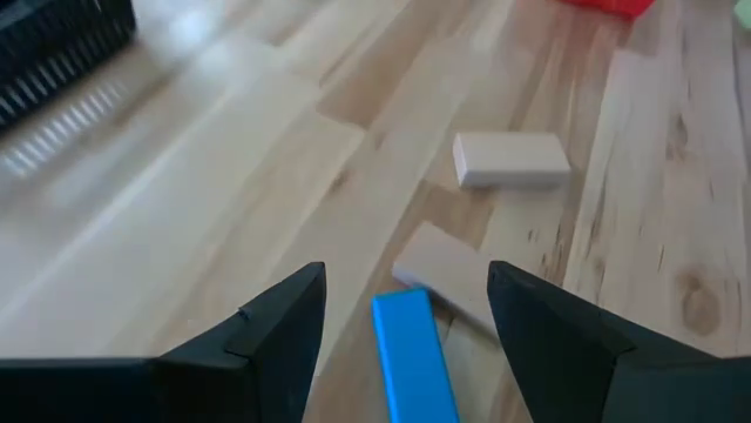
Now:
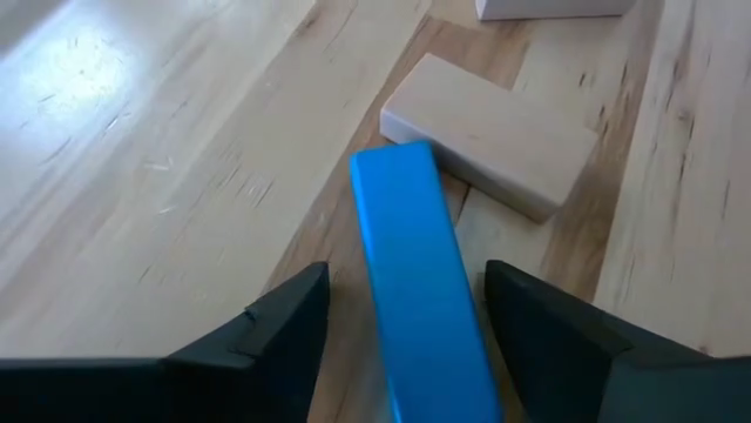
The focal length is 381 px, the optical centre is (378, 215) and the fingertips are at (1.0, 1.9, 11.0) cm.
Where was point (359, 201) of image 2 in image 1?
[379, 332]
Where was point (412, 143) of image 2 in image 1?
[415, 289]
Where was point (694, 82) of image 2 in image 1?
[605, 239]
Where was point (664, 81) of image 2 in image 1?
[585, 238]
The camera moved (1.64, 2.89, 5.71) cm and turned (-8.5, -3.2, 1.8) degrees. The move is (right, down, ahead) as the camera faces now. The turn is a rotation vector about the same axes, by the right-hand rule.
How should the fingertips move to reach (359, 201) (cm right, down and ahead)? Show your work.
In image 1: (379, 332)
Lens distortion: small
With the camera's turn undone = (379, 332) rotated by (8.5, 3.2, -1.8) degrees = (403, 272)
Parallax in y = 272 − 201 = 71 px
Pixels from centre = 272 − 215 = 57 px
Depth = (focal length × move down − pixels from centre × move ahead) / parallax = (381 × 2.89 − 57 × 5.71) / 71 = (1101.09 − 325.47) / 71 = 775.62 / 71 = 10.9 cm
Right of the camera = (x − centre x) × depth / focal length = (359 − 378) × 10.9 / 381 = -0.5 cm
Down from the camera = (y − centre y) × depth / focal length = (201 − 215) × 10.9 / 381 = -0.4 cm
Offset = (right, down, depth) − fingertips = (-0.5, -0.4, 10.9) − (1.0, 1.9, 11.0) = (-1.5, -2.3, -0.1) cm
Between the fingers? no
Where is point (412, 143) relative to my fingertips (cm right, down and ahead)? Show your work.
In image 1: (415, 289)
Lens distortion: small
With the camera's turn undone = (415, 289) rotated by (8.5, 3.2, -1.8) degrees = (437, 230)
Parallax in y = 230 − 143 = 87 px
Pixels from centre = 230 − 215 = 15 px
Depth = (focal length × move down − pixels from centre × move ahead) / parallax = (381 × 2.89 − 15 × 5.71) / 87 = (1101.09 − 85.65) / 87 = 1015.44 / 87 = 11.7 cm
Right of the camera = (x − centre x) × depth / focal length = (412 − 378) × 11.7 / 381 = 1.0 cm
Down from the camera = (y − centre y) × depth / focal length = (143 − 215) × 11.7 / 381 = -2.2 cm
Offset = (right, down, depth) − fingertips = (1.0, -2.2, 11.7) − (1.0, 1.9, 11.0) = (0.0, -4.1, 0.7) cm
Between the fingers? no
